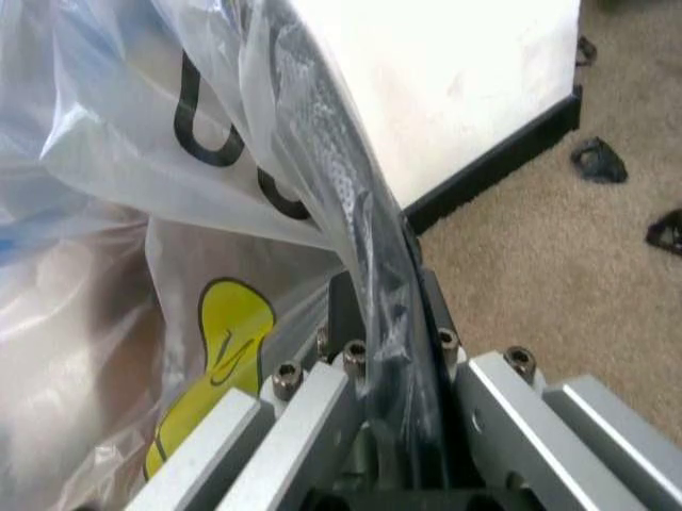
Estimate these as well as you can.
farther from camera: the surface at (544, 244) than the surface at (539, 433)? -> yes
farther from camera: the surface at (567, 443) than the surface at (660, 158)? -> no
farther from camera: the surface at (633, 376) than the surface at (498, 55)? -> no
How far apart, point to point, are the surface at (633, 376) and the surface at (539, 433) in inches? Roughly is fine. Don't use digits. -> sixteen inches
What is the Euclidean distance between the surface at (498, 55) and the surface at (602, 143) in inches? Roughly is fine. Don't use digits. -> eight inches
What is the depth value of the surface at (602, 143) in inches? Roughly is fine. Don't use digits. -> nineteen inches
